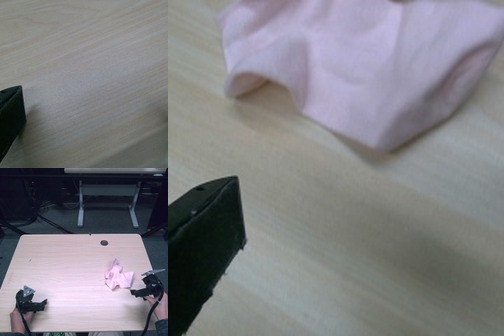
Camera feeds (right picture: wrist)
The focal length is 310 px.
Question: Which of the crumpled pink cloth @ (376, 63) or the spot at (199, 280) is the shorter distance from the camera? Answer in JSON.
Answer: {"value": "spot at (199, 280)"}

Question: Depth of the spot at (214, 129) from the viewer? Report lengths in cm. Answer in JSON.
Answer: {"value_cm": 17.9}

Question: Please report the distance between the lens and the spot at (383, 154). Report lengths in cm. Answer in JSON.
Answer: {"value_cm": 15.6}

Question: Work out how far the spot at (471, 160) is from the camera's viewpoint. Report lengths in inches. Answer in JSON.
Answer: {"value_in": 5.8}

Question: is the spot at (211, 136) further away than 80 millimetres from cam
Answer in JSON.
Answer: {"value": true}

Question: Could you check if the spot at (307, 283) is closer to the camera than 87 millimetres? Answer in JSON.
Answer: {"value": false}

